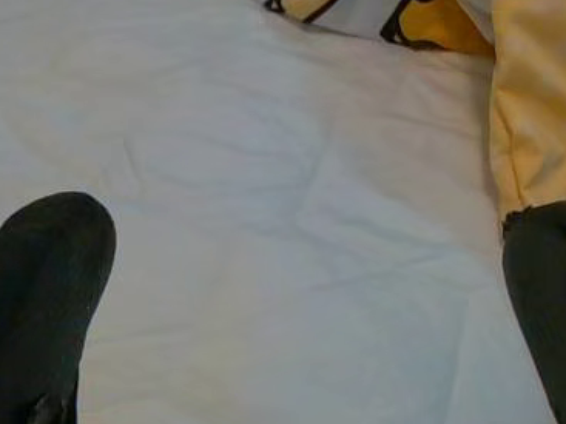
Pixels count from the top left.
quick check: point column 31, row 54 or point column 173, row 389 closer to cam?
Point column 173, row 389.
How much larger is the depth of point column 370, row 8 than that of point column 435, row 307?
Roughly 12.2 cm.
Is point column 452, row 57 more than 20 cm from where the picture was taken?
Yes.
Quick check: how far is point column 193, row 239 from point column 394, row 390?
Roughly 12.2 cm.
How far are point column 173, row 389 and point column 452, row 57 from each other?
Roughly 28.7 cm.
